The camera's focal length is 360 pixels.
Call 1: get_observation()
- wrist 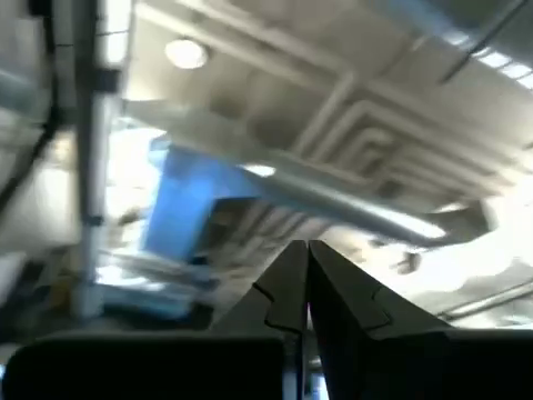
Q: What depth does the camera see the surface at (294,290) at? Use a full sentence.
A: The distance from the camera to the surface at (294,290) comes out to 0.07 m.
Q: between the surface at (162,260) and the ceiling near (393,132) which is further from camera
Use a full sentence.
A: Ranking the surface at (162,260) and the ceiling near (393,132) by depth, the farther comes out as the surface at (162,260).
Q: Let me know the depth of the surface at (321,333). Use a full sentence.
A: In camera coordinates, the surface at (321,333) has a depth of 0.09 m.
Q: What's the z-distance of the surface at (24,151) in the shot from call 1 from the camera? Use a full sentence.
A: The depth of the surface at (24,151) in the shot from call 1 is 2.35 m.
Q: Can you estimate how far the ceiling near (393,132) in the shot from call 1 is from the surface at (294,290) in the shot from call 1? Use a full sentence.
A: The vector from the surface at (294,290) in the shot from call 1 to the ceiling near (393,132) in the shot from call 1 has a length of 2.34 m.
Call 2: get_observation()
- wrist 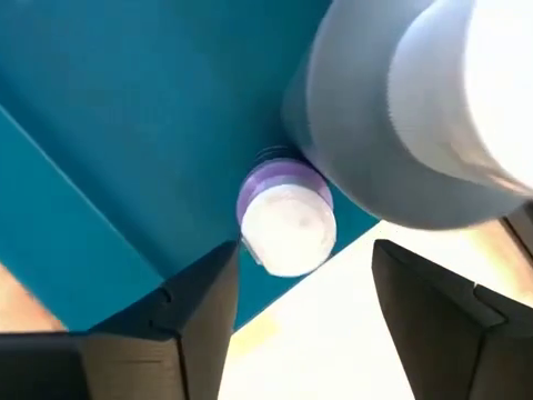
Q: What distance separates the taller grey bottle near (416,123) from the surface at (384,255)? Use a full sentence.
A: The vector from the taller grey bottle near (416,123) to the surface at (384,255) has a length of 0.06 m.
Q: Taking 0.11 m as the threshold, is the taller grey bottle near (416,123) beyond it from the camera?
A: No.
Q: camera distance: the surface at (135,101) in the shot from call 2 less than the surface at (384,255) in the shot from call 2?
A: No.
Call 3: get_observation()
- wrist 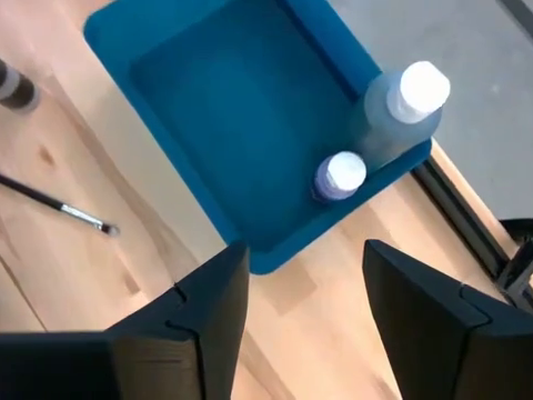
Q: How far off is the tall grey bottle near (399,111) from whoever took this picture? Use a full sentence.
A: From where the picture was taken, the tall grey bottle near (399,111) is about 0.20 m away.
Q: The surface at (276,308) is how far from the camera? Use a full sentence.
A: The surface at (276,308) has a depth from the camera of 0.33 m.
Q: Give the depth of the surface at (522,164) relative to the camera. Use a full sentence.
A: The camera sees the surface at (522,164) at a depth of 1.22 m.
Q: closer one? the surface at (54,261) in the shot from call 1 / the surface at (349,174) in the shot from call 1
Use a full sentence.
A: Out of the surface at (54,261) in the shot from call 1 and the surface at (349,174) in the shot from call 1, closest to the camera is the surface at (349,174) in the shot from call 1.
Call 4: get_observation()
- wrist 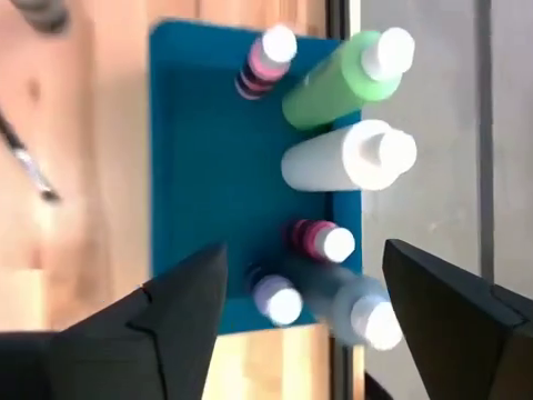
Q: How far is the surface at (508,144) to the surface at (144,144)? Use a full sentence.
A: distance from the surface at (508,144) to the surface at (144,144) is roughly 1.67 m
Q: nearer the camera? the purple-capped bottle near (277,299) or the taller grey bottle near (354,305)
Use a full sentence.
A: Of the purple-capped bottle near (277,299) and the taller grey bottle near (354,305), nearest the camera position is the taller grey bottle.
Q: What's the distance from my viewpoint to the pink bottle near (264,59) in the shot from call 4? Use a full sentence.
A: The range from the camera to the pink bottle near (264,59) in the shot from call 4 is 0.28 m.
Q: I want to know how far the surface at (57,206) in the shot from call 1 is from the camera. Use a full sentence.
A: From the lens, the surface at (57,206) in the shot from call 1 is about 3.03 m away.
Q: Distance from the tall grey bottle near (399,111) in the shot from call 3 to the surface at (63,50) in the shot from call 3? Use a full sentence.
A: Measured in 3D, the distance from the surface at (63,50) in the shot from call 3 to the tall grey bottle near (399,111) in the shot from call 3 is 0.33 m.
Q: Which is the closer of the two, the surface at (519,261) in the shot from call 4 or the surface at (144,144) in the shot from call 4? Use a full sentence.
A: In the depth comparison of the surface at (519,261) in the shot from call 4 and the surface at (144,144) in the shot from call 4, the closer one is the surface at (144,144) in the shot from call 4.
